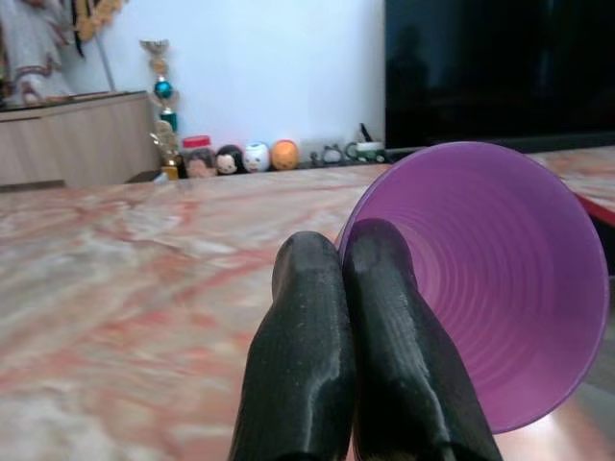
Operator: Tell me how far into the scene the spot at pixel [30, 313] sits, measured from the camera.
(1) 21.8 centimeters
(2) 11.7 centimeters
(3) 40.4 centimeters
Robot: 3
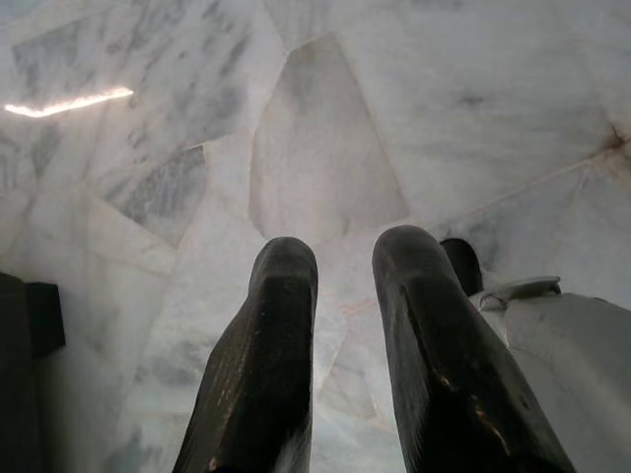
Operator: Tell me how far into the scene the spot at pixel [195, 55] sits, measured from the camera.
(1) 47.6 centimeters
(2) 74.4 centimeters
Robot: 2
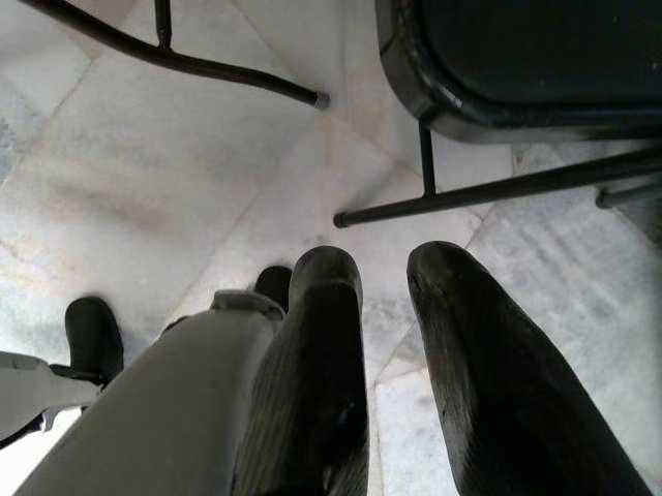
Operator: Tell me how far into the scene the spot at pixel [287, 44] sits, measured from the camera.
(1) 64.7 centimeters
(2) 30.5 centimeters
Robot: 1
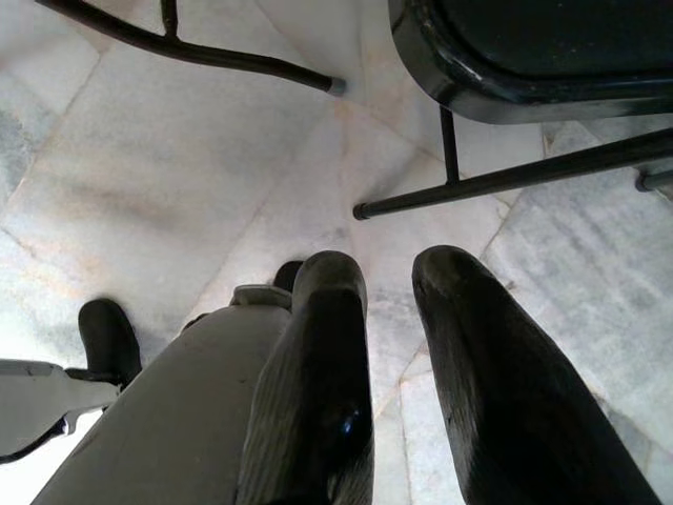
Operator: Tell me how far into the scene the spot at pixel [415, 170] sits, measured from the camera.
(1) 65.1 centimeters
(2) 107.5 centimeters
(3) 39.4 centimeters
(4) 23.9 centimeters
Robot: 1
